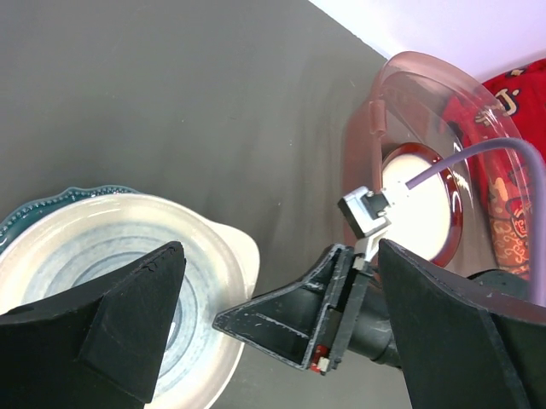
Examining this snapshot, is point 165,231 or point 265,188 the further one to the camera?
point 265,188

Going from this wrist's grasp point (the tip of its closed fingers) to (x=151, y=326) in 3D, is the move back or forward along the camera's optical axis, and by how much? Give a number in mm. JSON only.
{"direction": "back", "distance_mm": 36}

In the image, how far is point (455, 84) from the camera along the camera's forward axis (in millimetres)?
496

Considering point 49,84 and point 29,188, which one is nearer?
point 29,188

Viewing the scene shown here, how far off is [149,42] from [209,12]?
9.4 cm

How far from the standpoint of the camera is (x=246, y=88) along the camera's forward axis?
16.45 inches

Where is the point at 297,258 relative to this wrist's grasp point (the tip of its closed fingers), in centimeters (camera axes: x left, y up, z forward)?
(-2.4, -4.7, 26.2)

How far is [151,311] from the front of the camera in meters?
0.11

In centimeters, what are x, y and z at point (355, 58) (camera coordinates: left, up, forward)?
(-12.5, 23.5, 53.1)

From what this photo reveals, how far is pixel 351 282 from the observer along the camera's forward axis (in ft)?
0.85

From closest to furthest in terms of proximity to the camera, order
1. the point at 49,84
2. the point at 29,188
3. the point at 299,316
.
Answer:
the point at 299,316 < the point at 29,188 < the point at 49,84

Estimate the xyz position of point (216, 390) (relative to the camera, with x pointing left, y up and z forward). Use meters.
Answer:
(0.049, -0.147, 0.262)

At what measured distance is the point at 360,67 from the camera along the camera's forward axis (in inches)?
21.00

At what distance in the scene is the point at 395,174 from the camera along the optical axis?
50.3cm

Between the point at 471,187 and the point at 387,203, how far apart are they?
1.383 ft

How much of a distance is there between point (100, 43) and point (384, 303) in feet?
1.22

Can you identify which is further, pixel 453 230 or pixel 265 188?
pixel 453 230

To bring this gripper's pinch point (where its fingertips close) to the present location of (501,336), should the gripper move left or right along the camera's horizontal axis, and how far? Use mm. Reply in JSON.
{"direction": "right", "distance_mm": 43}

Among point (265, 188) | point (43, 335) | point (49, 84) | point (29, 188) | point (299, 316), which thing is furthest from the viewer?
point (265, 188)

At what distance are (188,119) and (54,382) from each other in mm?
336

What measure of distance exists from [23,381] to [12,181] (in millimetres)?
290

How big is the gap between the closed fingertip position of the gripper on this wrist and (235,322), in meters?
0.14

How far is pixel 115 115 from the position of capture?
0.33 meters

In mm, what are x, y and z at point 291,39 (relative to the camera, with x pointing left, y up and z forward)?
(-20, 235, 471)

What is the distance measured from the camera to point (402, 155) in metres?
0.51

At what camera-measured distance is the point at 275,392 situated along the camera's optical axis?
366 mm

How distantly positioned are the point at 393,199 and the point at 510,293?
0.345ft
